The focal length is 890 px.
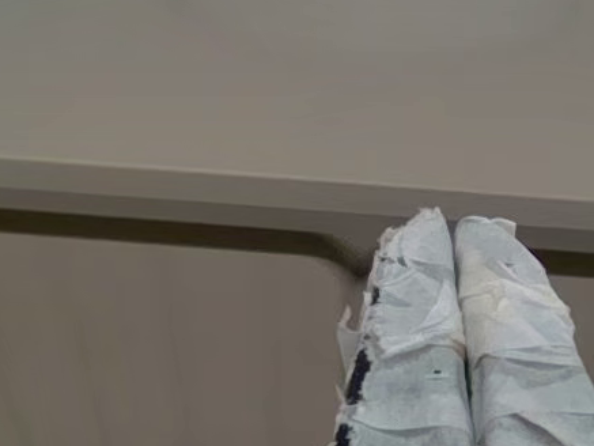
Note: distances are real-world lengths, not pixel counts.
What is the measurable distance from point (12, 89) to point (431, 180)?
0.180 m

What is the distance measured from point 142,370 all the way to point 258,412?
58 mm

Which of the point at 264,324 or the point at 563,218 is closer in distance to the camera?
the point at 563,218

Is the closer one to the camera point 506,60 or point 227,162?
point 227,162

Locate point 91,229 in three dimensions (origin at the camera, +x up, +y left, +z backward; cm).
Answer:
(-0.3, 8.0, -36.2)

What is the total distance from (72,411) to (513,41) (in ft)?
0.900

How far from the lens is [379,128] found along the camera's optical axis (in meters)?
0.368

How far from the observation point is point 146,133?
365 mm

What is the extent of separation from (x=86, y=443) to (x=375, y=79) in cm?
22.9

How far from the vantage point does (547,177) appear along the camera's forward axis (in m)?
0.343

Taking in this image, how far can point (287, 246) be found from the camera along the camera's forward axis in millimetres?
356

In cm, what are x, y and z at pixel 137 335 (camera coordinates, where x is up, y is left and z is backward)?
(-4.9, 6.8, -39.2)

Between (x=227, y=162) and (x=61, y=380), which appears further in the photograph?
(x=61, y=380)

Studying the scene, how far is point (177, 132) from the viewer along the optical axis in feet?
1.198

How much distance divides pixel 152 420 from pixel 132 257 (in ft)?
0.336

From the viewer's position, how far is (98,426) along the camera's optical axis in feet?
1.431

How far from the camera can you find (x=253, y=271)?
362 millimetres

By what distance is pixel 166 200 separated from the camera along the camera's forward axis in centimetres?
34.7

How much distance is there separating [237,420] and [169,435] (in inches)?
1.49

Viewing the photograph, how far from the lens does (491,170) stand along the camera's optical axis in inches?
13.64

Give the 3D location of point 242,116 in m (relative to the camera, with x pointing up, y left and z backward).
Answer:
(0.043, 0.021, -0.375)
